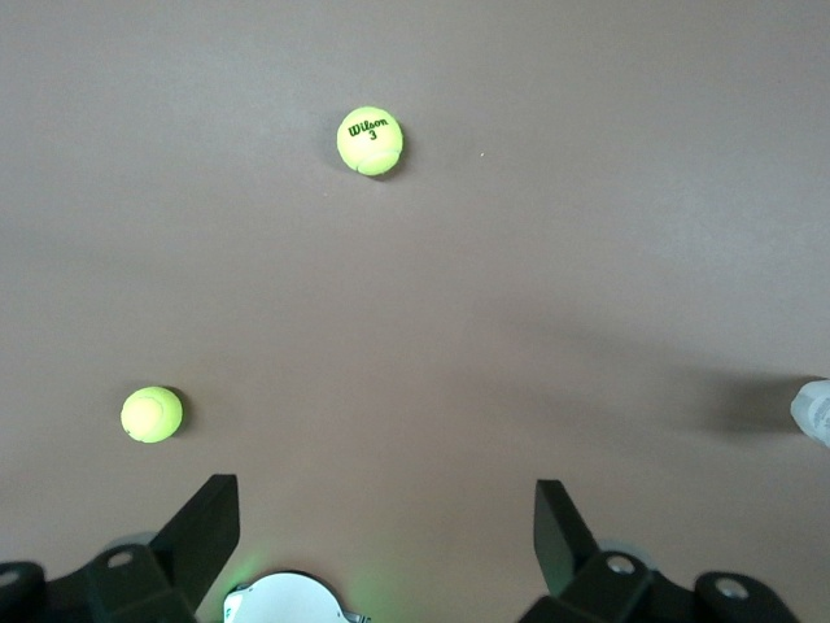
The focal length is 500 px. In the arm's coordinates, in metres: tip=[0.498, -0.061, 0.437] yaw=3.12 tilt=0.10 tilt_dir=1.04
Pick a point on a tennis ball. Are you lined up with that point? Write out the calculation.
Tennis ball: pixel (370, 136)
Spot straight below the gripper: (428, 303)
Offset right in the image ~ -0.054 m
Offset up in the image ~ 0.182 m
Image right, in the arm's axes = (cos(yaw), sin(yaw)) = (cos(3.12), sin(3.12)) = (-1.000, 0.022)
Image up, in the arm's axes = (-sin(yaw), cos(yaw)) = (-0.022, -1.000)
Move = offset right * image right + offset up * image up = -0.054 * (-1.000, 0.022) + 0.182 * (-0.022, -1.000) = (0.050, -0.183) m
New position = tip + move = (0.498, -0.061) + (0.050, -0.183) = (0.548, -0.244) m
Distance to move = sqrt(0.050**2 + (-0.183)**2) = 0.190 m
Lined up (within 0.02 m)? 0.190 >= 0.02, so no
